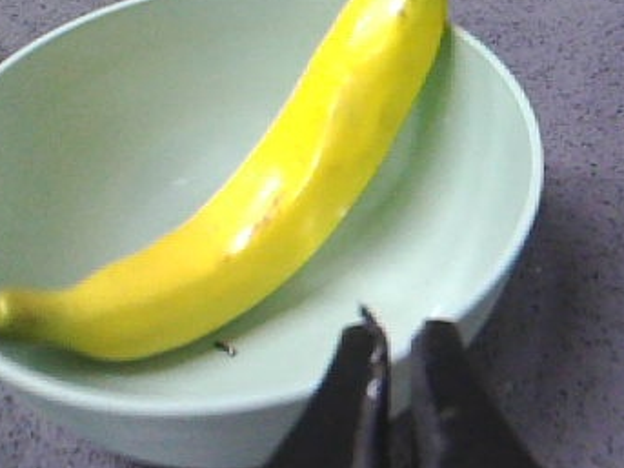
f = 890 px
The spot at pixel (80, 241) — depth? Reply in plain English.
Seen from the camera, the spot at pixel (80, 241) lies at a depth of 13.6in.

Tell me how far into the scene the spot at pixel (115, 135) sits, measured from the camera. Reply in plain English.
The image puts the spot at pixel (115, 135) at a depth of 14.2in.

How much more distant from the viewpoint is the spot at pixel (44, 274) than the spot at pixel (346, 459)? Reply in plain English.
The spot at pixel (44, 274) sits deeper in the scene than the spot at pixel (346, 459), by 9.5in.

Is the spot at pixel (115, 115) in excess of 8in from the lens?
yes

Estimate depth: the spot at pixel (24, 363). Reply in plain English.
The spot at pixel (24, 363) appears at a camera distance of 11.7in.

